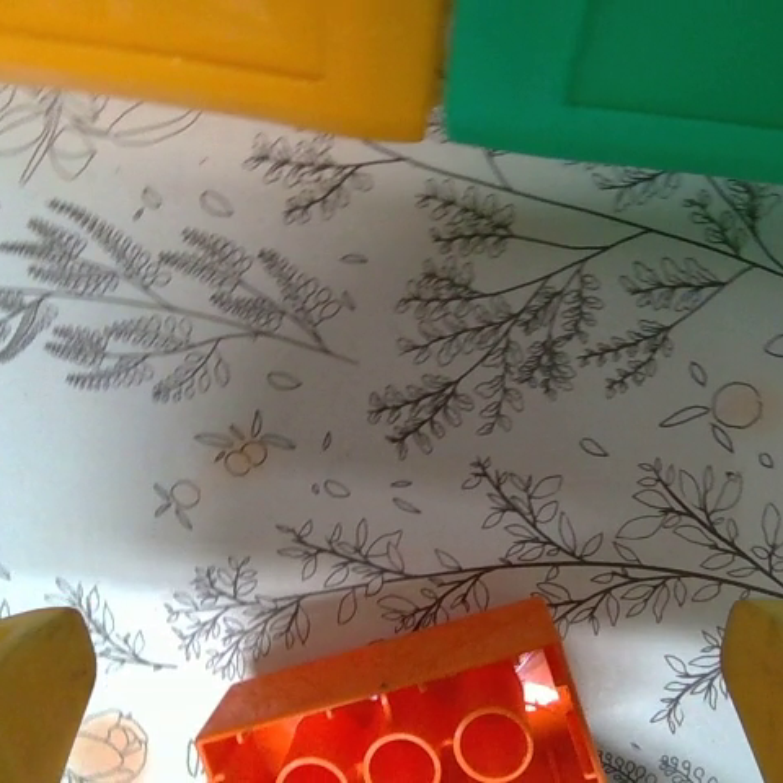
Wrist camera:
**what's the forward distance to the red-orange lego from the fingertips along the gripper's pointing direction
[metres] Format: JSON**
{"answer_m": 0.006}

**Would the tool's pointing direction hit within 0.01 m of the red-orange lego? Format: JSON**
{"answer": false}

